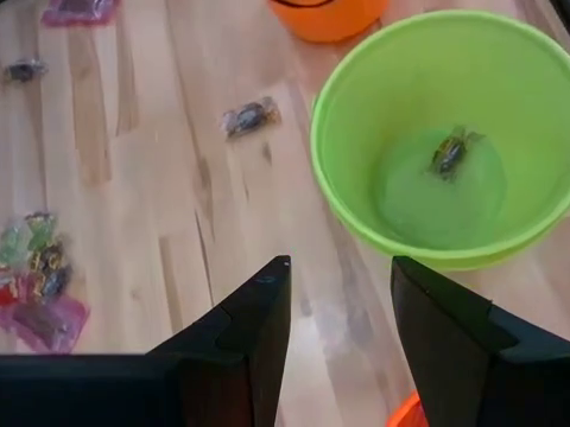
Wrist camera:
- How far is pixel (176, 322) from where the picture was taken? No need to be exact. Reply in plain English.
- In camera coordinates, pixel (176, 322) has a depth of 358 mm.
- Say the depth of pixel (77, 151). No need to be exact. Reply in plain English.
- Pixel (77, 151) is at a depth of 450 mm.
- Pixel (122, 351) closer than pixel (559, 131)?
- No.
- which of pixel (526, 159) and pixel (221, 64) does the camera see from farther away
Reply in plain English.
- Ranking pixel (526, 159) and pixel (221, 64) by depth, the farther comes out as pixel (221, 64).
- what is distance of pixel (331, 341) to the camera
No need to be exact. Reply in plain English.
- From where the picture was taken, pixel (331, 341) is about 308 mm away.
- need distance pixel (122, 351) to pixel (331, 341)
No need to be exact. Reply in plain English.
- The distance separating pixel (122, 351) and pixel (331, 341) is roughly 199 mm.
